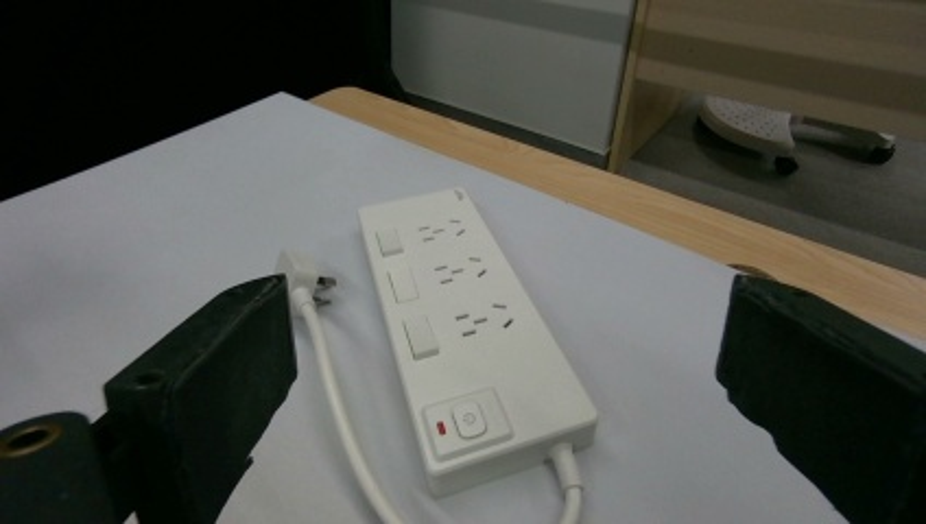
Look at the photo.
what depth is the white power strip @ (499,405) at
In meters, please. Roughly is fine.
approximately 0.23 m
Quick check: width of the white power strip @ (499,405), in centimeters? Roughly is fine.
approximately 8 cm
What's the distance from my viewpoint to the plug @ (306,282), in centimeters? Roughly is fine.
approximately 29 cm
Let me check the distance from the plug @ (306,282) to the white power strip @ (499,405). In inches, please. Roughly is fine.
approximately 6 in
